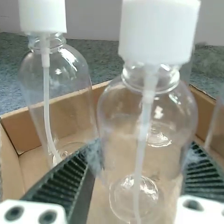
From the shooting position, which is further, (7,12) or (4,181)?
(7,12)

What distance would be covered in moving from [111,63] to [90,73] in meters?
0.037

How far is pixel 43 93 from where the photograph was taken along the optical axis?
4.93 inches

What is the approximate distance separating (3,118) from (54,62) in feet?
0.248

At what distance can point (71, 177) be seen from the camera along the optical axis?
0.320ft

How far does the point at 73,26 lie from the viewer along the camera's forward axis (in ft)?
1.362

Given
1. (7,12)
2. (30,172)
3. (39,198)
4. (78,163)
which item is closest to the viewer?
(39,198)

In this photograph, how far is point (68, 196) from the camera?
0.089 m

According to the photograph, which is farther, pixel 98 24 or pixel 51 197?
pixel 98 24

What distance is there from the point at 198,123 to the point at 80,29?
32.0cm

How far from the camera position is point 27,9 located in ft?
0.327

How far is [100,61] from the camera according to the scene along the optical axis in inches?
12.57

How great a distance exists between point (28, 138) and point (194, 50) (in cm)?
26.8

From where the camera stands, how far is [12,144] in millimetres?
176

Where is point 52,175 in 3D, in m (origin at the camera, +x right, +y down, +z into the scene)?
(-0.026, 0.028, 0.094)

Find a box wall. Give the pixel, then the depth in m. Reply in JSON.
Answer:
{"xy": [10, 139], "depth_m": 0.173}

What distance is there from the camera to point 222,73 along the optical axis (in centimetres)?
26.5

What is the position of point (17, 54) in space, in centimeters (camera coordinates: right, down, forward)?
(-16.5, -10.0, 36.8)
